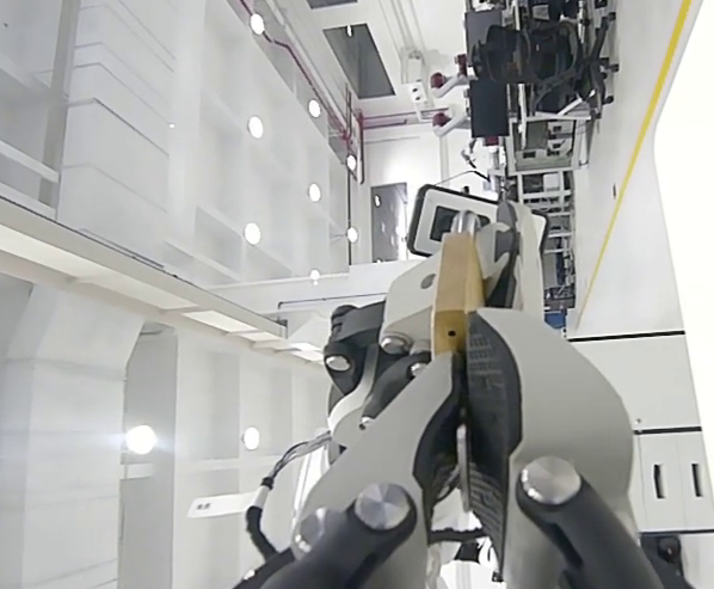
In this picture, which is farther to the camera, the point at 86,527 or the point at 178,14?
the point at 178,14

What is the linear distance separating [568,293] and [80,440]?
471.2cm

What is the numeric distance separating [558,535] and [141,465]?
188.01 inches

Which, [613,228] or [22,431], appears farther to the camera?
[613,228]

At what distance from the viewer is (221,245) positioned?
5287 mm

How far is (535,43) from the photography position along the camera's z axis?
4326 mm

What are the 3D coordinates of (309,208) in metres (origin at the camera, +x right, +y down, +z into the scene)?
(-0.469, -0.993, 6.756)

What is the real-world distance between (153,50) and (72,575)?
373.5 cm

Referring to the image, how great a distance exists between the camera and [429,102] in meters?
6.568

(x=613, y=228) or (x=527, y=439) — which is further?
(x=613, y=228)

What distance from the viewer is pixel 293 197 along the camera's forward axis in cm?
650.3

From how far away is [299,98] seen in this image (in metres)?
6.657

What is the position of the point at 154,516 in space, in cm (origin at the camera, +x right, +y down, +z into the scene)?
(-147.2, 162.5, 427.1)

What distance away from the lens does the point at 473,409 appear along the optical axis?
113mm

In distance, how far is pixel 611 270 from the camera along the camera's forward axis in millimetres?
4347

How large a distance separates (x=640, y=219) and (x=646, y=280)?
0.389 m

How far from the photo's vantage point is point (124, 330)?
426.3 cm

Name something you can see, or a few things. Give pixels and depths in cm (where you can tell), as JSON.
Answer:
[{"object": "key", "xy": [461, 431]}, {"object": "padlock", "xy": [456, 284], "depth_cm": 13.7}]
